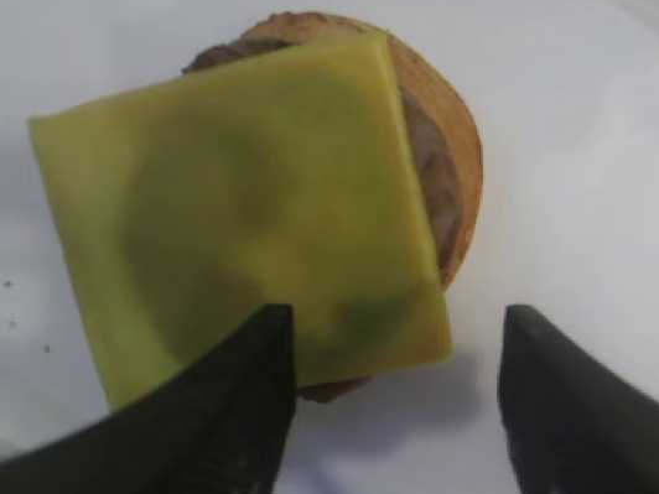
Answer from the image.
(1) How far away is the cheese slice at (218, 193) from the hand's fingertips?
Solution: Approximately 60 mm
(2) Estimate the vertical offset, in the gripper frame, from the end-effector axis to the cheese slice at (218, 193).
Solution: Up by 21 mm
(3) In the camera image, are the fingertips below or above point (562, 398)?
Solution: Above
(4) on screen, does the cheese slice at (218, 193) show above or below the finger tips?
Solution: Above
